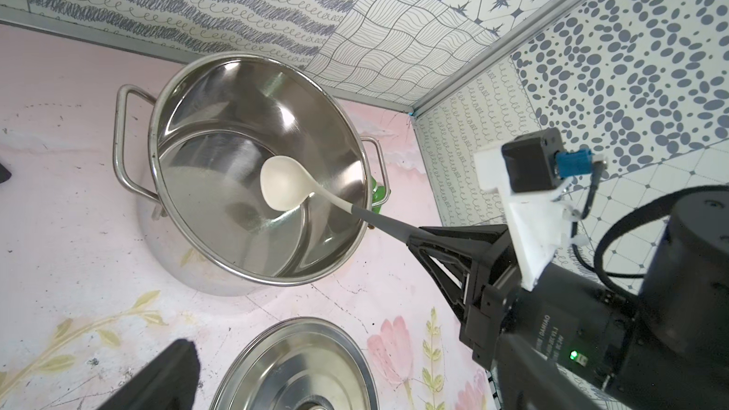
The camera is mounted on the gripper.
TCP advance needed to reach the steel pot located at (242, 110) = 15.8 inches.
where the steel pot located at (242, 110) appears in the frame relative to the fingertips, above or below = Above.
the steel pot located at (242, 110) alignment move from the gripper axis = 6.1 inches to the left; 1.6 inches down.
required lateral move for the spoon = Left.
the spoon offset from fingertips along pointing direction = 13.0 inches.
